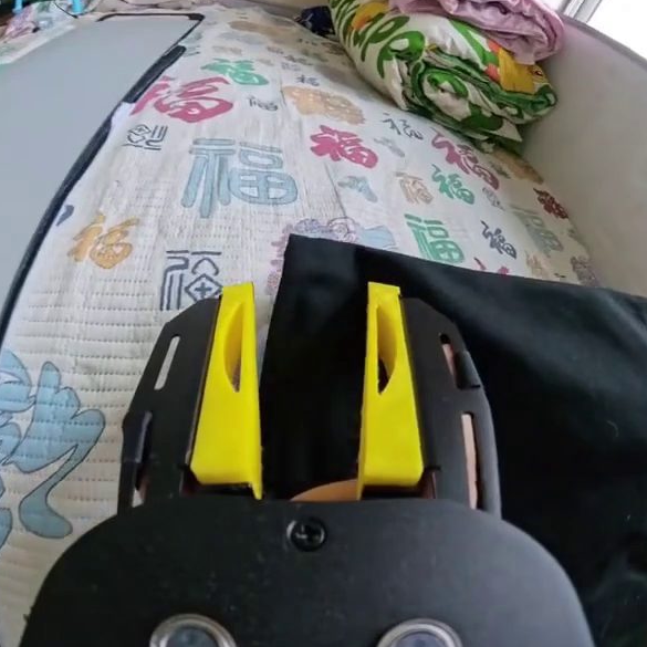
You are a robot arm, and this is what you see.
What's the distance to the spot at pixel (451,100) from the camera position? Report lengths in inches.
Looks like 54.3 in.
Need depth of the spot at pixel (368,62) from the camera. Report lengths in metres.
The spot at pixel (368,62) sits about 1.330 m away.
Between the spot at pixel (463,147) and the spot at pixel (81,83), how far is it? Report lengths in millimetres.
Close to 1863 mm.
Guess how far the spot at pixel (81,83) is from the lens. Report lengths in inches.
It's 27.1 in away.
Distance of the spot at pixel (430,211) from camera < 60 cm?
No.
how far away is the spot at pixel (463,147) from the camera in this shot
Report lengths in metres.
1.485 m from the camera.
